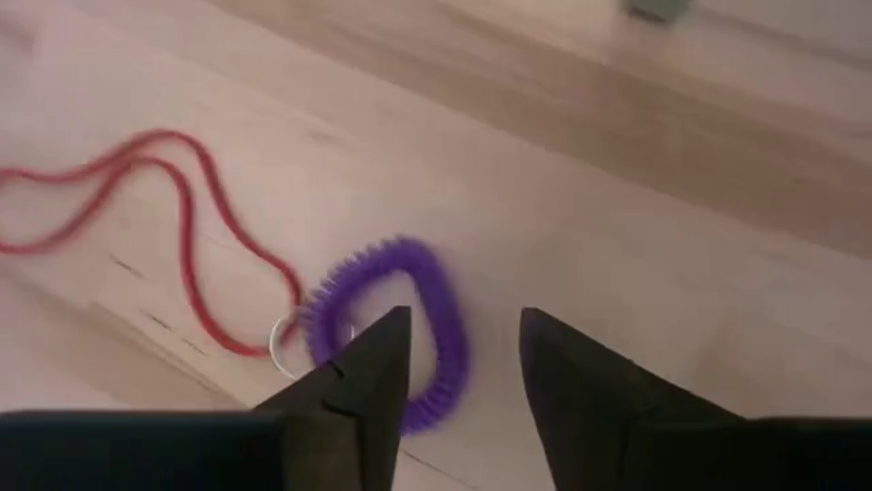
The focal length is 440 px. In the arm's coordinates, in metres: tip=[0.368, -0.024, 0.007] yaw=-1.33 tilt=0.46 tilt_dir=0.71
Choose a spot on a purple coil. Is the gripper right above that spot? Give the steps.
Purple coil: at (401, 254)
Where the gripper would land: (482, 315)
Gap right in the picture ≈ -0.023 m
Gap up in the picture ≈ 0.018 m
Picture right, in the arm's axes = (cos(yaw), sin(yaw)) = (cos(-1.33), sin(-1.33)) = (0.238, -0.971)
Picture up, in the arm's axes = (-sin(yaw), cos(yaw)) = (0.971, 0.238)
Move = gap right × picture right + gap up × picture up = -0.023 × (0.238, -0.971) + 0.018 × (0.971, 0.238) = (0.012, 0.027) m
New position = tip + move = (0.368, -0.024) + (0.012, 0.027) = (0.380, 0.003) m
Length of the move = √(0.012² + 0.027²) = 0.030 m
Lined up (within 0.02 m)? 0.030 ≥ 0.02, so no
